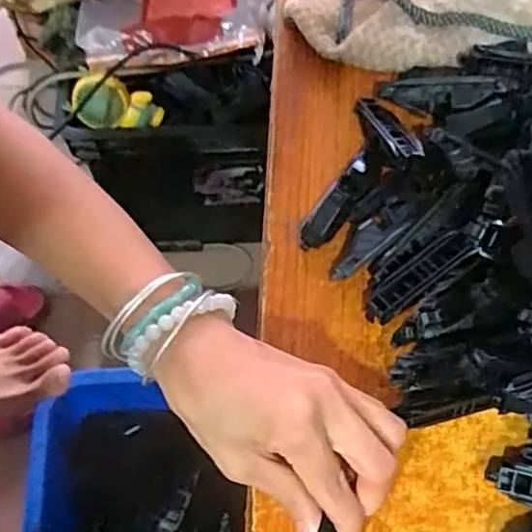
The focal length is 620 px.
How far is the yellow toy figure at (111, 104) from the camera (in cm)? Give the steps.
Endpoints: (70, 109), (163, 109)
Actual size ≈ 11.9 cm
Size in the image = 163 - 70 = 93 px
Depth = focal length · actual size / size in the image = 620 · 11.9 / 93 = 79.3 cm
